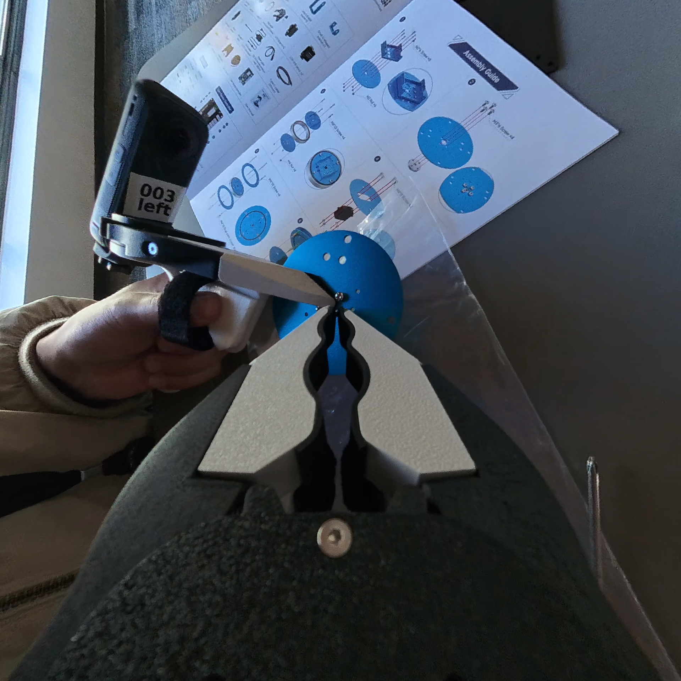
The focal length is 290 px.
### What's the distance to the surface at (245, 341) from the camera position (centimetres)?
about 17.1cm

### distance from the surface at (667, 601) to the surface at (623, 195) (centimetres)?
about 21.2cm

### closer one? the surface at (207, 434) / the surface at (623, 195)
the surface at (207, 434)

### Guess how far the surface at (77, 348) is from the lens. In centimetres, please.
about 18.9cm

